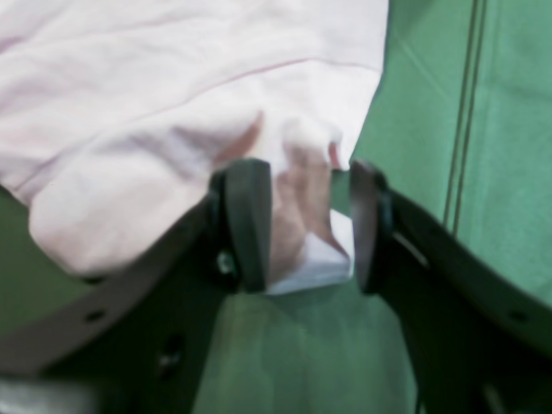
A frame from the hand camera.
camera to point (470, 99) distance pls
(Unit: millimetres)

It's about 184 millimetres away.

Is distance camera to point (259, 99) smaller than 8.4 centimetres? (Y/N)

N.

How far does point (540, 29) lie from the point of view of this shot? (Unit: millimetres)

Roughly 185 millimetres.

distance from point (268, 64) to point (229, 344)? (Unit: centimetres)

Roughly 16.7 centimetres.

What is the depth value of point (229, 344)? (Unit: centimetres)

Its depth is about 18.1 centimetres.

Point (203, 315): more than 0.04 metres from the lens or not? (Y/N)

Y.

